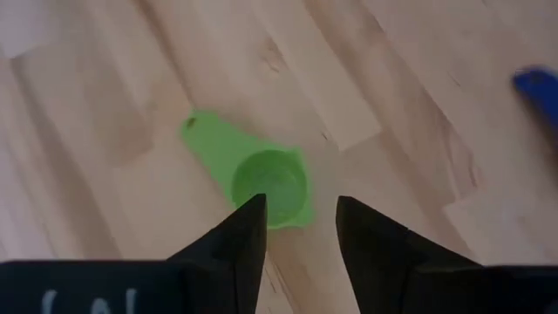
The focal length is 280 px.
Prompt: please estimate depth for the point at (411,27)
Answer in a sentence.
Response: The z-distance from the camera to the point at (411,27) is 25.9 centimetres.

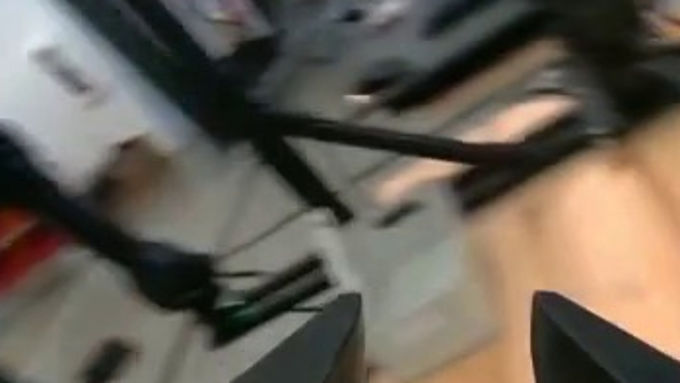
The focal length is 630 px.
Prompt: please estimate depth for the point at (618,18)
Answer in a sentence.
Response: The z-distance from the camera to the point at (618,18) is 60.2 centimetres.

